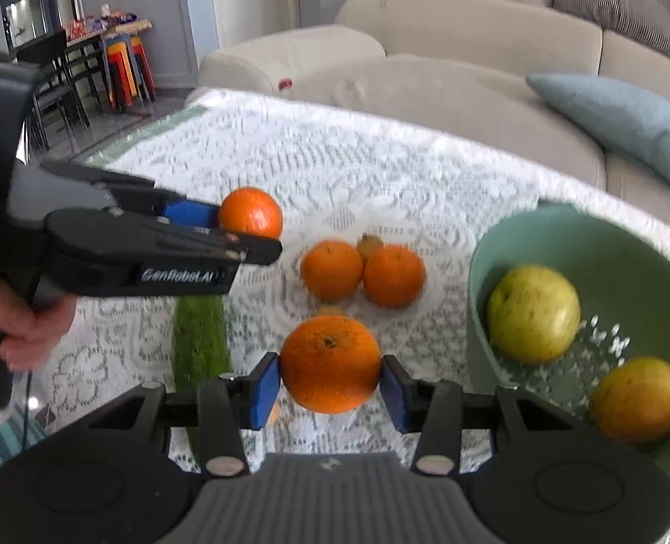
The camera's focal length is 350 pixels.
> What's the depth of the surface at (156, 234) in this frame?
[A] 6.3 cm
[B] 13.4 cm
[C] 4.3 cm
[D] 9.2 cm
B
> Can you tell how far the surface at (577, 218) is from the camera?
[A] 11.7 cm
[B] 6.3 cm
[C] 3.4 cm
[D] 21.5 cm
D
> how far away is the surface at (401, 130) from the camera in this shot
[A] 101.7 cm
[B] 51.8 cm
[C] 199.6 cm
B
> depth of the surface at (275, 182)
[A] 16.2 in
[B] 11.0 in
A
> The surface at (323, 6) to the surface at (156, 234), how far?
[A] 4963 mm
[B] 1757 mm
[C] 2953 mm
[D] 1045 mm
B
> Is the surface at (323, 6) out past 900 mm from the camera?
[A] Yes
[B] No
A
